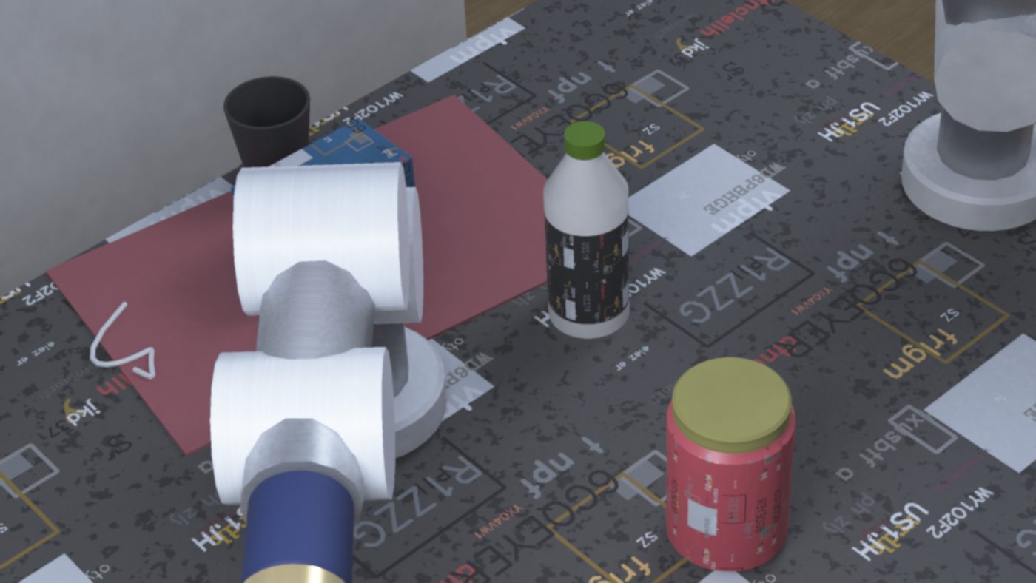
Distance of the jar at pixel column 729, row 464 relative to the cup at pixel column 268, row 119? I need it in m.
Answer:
0.60
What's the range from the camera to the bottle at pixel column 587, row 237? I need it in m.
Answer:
1.58
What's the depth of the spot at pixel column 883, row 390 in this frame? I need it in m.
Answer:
1.59
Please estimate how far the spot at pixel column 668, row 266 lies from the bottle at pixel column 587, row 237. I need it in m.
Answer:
0.15
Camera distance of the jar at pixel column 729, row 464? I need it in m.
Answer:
1.39
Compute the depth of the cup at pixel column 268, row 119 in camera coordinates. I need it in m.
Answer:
1.80
